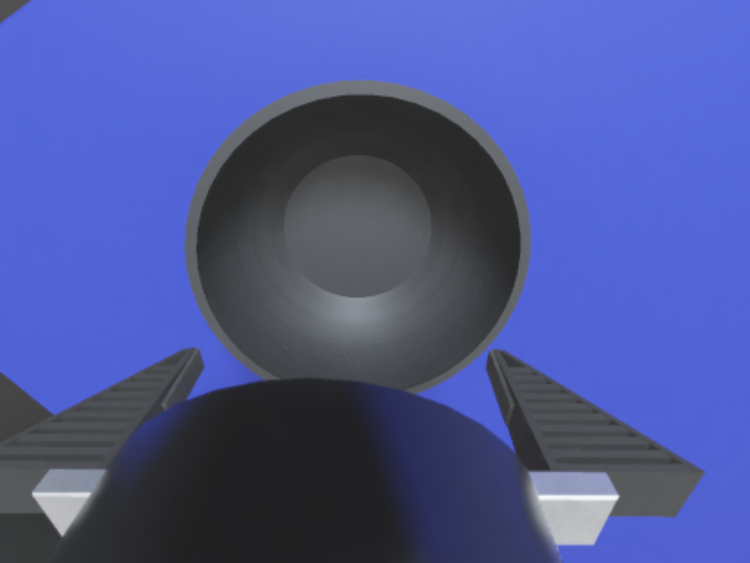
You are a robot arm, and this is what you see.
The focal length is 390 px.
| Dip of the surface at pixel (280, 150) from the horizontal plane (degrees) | 54 deg |
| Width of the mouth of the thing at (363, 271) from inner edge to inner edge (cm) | 14.9 centimetres |
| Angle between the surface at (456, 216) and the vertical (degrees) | 43 deg |
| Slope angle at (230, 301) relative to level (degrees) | 80 deg |
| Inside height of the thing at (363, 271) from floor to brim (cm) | 6.1 centimetres |
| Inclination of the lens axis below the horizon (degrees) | 65 deg |
